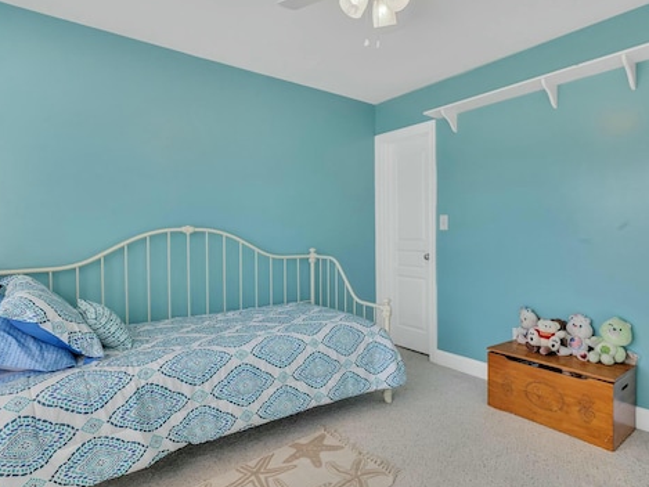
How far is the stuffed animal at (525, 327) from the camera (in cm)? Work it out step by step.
Edges: (531, 308), (515, 341)
Actual span ≈ 24.5 cm
Apparent span = √((531 − 515)² + (341 − 308)²) = 37 px
Focal length ≈ 400 px
Depth = focal length × actual span ÷ apparent span = 400 × 24.5 ÷ 37 = 264.9 cm
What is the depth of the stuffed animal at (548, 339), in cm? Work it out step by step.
Edges: (525, 336), (567, 336)
Actual span ≈ 25.9 cm
Apparent span = 567 − 525 = 42 px
Depth = focal length × actual span ÷ apparent span = 400 × 25.9 ÷ 42 = 246.7 cm
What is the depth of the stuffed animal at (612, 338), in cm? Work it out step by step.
Edges: (612, 317), (612, 364)
Actual span ≈ 27.2 cm
Apparent span = 364 − 317 = 47 px
Depth = focal length × actual span ÷ apparent span = 400 × 27.2 ÷ 47 = 231.5 cm
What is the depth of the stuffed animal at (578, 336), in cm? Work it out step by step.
Edges: (580, 313), (580, 359)
Actual span ≈ 27.4 cm
Apparent span = 359 − 313 = 46 px
Depth = focal length × actual span ÷ apparent span = 400 × 27.4 ÷ 46 = 238.3 cm
